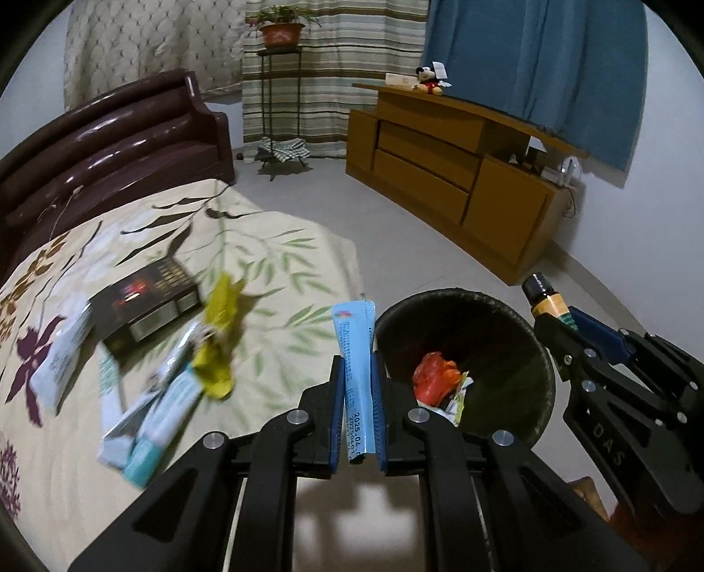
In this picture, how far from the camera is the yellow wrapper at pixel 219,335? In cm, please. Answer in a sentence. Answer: Measured from the camera, the yellow wrapper at pixel 219,335 is 14.8 centimetres away.
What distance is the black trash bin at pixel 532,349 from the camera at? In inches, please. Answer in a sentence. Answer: The camera sees the black trash bin at pixel 532,349 at a depth of 11.9 inches.
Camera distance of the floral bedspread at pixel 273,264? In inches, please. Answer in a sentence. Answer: From where the picture was taken, the floral bedspread at pixel 273,264 is about 8.8 inches away.
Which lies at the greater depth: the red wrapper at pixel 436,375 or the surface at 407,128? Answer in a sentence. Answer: Ranking the red wrapper at pixel 436,375 and the surface at 407,128 by depth, the farther comes out as the surface at 407,128.
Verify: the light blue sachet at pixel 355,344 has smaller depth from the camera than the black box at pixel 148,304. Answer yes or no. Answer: Yes.
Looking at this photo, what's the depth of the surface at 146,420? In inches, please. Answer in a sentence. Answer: From the lens, the surface at 146,420 is about 4.3 inches away.
